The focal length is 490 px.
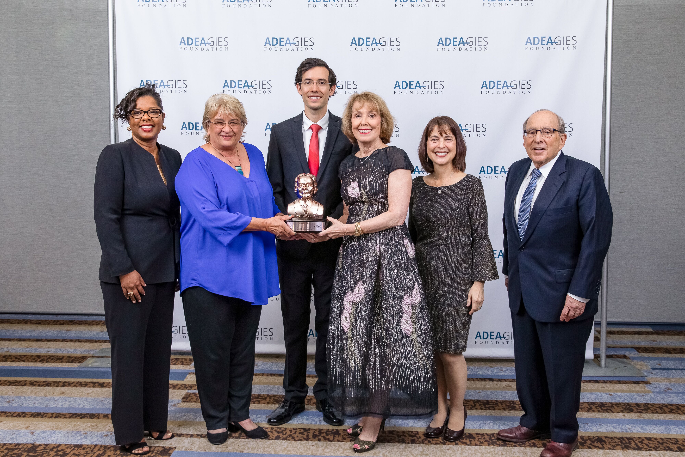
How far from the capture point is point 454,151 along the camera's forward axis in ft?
7.82

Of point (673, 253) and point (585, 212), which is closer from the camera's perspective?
point (585, 212)

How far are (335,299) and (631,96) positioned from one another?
347 centimetres

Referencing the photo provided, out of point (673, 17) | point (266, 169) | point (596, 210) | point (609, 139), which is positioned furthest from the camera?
point (673, 17)

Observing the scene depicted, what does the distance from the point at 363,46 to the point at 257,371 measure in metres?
2.43

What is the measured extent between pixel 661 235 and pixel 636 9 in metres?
1.96

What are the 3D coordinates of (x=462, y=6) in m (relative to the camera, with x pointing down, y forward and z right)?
(-1.54, 3.44, 0.83)

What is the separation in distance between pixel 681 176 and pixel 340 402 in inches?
150

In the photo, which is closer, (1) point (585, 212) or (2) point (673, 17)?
(1) point (585, 212)

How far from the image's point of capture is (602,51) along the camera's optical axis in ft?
11.1

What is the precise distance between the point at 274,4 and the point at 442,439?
3.01m

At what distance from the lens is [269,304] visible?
3.80 meters

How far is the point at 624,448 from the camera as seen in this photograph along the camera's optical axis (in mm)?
2422

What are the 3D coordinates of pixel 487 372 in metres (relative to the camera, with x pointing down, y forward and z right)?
(1.03, 3.52, 1.04)

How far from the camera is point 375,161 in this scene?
2.29 metres

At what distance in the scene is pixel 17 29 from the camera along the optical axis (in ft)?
14.7

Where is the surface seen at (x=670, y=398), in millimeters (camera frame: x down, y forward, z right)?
(1032, 3004, 1995)

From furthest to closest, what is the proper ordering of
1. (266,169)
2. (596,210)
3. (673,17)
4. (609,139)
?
(673,17) > (609,139) > (266,169) > (596,210)

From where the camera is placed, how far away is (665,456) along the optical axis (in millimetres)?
2330

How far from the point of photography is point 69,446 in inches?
95.3

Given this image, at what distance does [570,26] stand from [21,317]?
17.3 feet

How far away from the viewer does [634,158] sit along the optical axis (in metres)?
4.29

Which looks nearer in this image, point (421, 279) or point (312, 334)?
point (421, 279)
